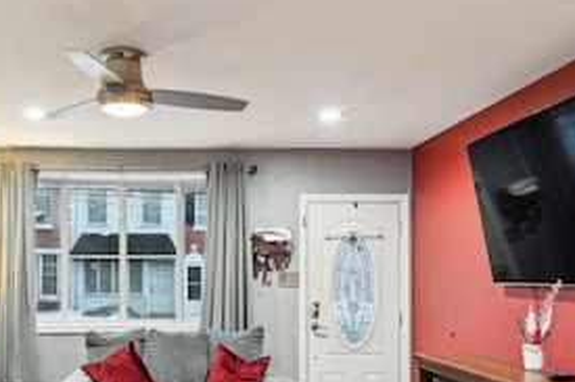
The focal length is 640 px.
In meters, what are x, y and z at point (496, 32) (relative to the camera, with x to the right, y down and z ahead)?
(0.99, -0.75, 3.40)

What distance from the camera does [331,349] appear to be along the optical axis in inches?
234

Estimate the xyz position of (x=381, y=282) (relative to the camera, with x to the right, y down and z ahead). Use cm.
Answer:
(85, 87, 609)

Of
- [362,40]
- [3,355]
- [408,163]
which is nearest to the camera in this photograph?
[362,40]

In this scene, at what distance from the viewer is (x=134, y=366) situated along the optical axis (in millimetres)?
4612

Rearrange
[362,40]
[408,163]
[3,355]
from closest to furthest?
1. [362,40]
2. [3,355]
3. [408,163]

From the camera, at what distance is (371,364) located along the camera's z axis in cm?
596

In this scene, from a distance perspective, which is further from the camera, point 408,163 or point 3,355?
point 408,163

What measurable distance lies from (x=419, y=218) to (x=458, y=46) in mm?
2671

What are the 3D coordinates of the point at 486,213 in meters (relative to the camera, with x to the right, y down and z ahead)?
(1.27, 0.17, 4.39)

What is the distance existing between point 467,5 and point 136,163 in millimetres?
3635

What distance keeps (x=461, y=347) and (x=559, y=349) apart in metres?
1.33

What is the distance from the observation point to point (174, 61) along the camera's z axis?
3.58 m

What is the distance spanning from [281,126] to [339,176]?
1.16 metres

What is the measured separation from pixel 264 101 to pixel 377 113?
922 mm

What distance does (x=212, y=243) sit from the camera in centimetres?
583

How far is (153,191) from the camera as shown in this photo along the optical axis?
615 cm

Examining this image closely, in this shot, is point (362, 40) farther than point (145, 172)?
No

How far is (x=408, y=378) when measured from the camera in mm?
5969

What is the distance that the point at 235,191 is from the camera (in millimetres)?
5920

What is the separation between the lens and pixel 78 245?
5987 millimetres

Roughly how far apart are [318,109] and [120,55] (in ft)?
5.81
